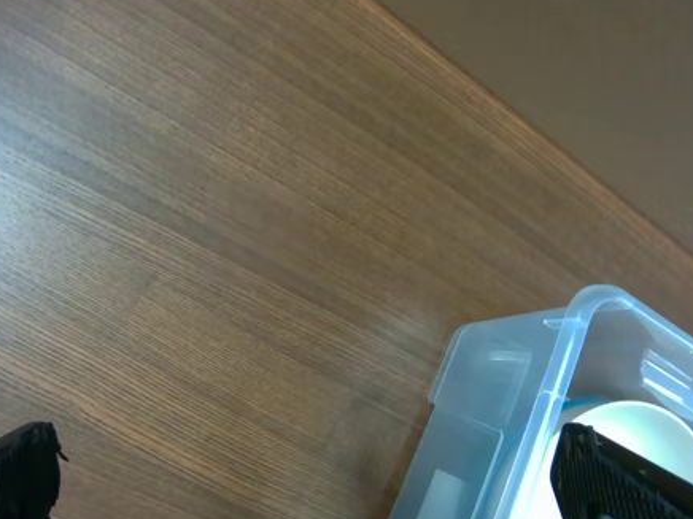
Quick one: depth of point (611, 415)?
Looks like 34.6 centimeters.

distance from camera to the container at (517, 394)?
About 29.9 centimeters.

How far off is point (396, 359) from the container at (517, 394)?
It's about 11.0 centimeters.

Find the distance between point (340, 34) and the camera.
Point (340, 34) sits about 40.8 centimeters away.

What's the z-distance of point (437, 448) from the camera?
About 36.3 centimeters.

